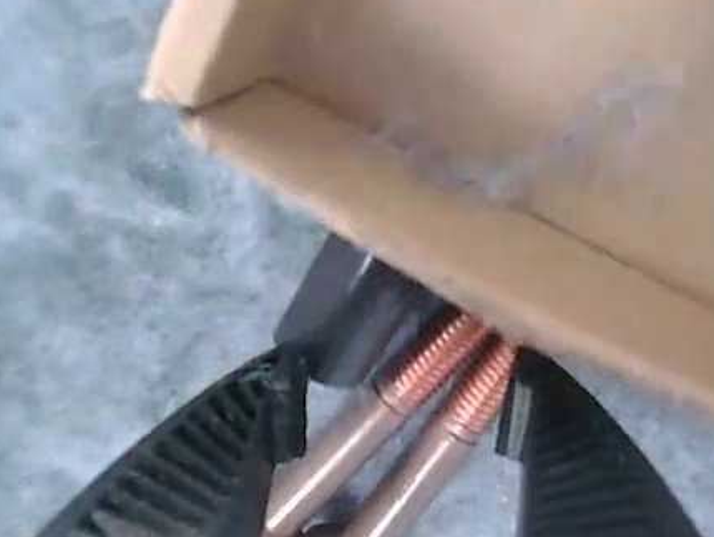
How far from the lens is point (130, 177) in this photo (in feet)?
0.429

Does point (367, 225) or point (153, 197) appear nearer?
point (367, 225)

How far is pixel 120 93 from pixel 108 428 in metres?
0.064

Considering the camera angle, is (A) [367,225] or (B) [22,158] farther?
(B) [22,158]

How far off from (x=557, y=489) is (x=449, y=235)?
0.120ft

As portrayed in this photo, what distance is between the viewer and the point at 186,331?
13.9cm

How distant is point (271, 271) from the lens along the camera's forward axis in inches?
5.30

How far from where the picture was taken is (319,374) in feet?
0.406

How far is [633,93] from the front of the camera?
0.119m

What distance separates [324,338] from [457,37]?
53mm

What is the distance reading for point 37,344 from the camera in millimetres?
141

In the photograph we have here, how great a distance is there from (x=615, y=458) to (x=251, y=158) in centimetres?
6.4

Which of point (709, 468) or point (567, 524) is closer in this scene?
point (567, 524)

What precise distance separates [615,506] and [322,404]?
0.063 metres

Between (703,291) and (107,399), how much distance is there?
111mm

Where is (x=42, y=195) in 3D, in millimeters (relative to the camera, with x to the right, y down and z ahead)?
(-55, -13, 132)

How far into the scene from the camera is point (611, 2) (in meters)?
0.115

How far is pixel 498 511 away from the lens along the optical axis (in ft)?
0.495

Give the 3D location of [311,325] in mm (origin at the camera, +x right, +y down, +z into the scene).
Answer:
(-7, 9, 123)

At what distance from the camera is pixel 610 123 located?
0.121 meters

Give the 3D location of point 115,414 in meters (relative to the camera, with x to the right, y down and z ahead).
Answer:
(-0.046, 0.028, 0.145)
